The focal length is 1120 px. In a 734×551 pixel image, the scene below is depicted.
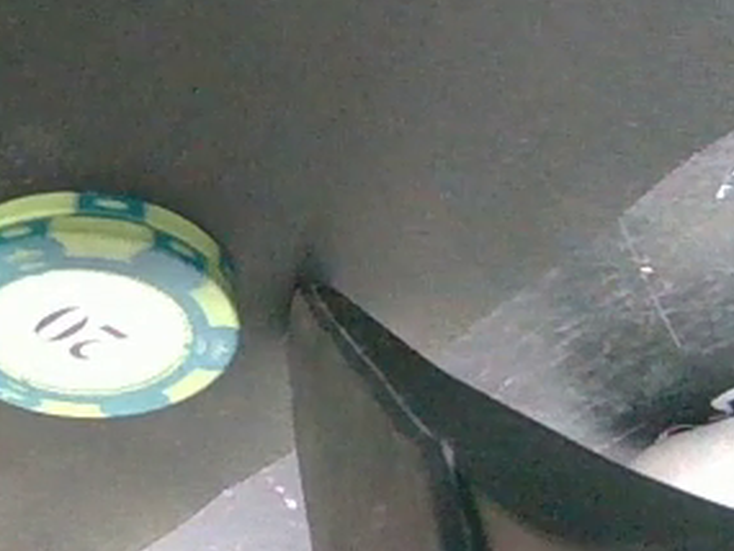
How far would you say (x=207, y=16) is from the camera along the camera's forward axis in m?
0.113

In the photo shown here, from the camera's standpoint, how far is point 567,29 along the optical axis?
0.121m

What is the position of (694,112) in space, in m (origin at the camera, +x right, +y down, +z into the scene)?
(0.035, -0.019, 0.133)

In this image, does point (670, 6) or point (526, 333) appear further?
point (526, 333)

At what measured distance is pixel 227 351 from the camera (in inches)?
5.74

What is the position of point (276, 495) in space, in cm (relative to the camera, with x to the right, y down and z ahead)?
(-1.6, 3.7, 19.5)

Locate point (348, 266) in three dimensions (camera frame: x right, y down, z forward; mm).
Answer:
(-3, -1, 148)

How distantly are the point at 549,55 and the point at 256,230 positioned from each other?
1.61 inches

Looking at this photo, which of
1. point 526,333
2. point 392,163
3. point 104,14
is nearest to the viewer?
point 104,14

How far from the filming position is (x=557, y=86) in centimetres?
12.7

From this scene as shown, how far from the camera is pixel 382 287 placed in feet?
0.499

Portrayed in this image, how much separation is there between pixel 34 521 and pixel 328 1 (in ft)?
0.399

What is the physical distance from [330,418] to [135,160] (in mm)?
37

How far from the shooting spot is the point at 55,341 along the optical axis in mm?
138

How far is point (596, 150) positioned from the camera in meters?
0.136

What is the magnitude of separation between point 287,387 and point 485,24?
0.231 feet

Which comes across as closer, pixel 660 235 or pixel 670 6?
pixel 670 6

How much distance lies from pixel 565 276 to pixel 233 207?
4.6cm

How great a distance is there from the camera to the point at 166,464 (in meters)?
0.184

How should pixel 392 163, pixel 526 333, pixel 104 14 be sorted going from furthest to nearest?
pixel 526 333, pixel 392 163, pixel 104 14

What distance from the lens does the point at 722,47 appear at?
12.6 cm
